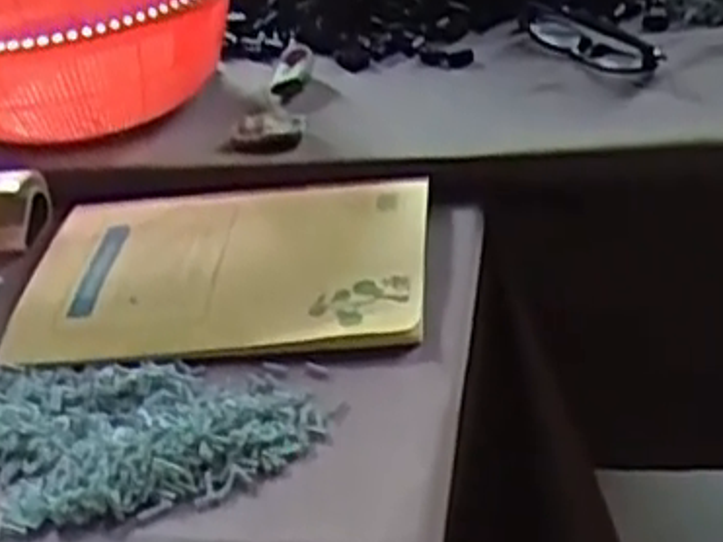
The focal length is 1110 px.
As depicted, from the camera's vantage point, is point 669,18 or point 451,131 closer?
point 451,131

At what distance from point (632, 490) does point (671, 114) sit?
15.17 inches

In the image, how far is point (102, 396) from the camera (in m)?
0.524

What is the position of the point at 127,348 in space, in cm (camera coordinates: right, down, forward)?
(-11.4, 3.8, 56.1)

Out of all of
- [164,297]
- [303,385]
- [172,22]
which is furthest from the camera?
[172,22]

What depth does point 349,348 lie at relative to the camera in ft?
1.747

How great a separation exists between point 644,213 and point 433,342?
197 millimetres

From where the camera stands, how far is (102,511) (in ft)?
1.513

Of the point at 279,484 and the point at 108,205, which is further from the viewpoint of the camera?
the point at 108,205

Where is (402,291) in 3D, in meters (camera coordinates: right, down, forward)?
(0.021, 0.010, 0.553)

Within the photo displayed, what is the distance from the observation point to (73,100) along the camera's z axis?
0.693 m

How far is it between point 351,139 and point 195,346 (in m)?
0.194

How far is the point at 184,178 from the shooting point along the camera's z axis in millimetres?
699

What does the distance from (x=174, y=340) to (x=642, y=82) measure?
34.6 cm

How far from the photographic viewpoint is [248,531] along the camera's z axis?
0.445 meters

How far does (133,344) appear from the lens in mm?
564

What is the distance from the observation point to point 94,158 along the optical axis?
708 millimetres

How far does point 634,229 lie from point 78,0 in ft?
1.607

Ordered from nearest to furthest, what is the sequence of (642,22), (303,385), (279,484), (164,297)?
1. (279,484)
2. (303,385)
3. (164,297)
4. (642,22)

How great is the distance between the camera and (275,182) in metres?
0.675

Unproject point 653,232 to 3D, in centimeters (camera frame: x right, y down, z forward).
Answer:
(17.8, -2.3, 66.1)

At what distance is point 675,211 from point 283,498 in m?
0.317

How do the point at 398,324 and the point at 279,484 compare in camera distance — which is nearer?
the point at 279,484
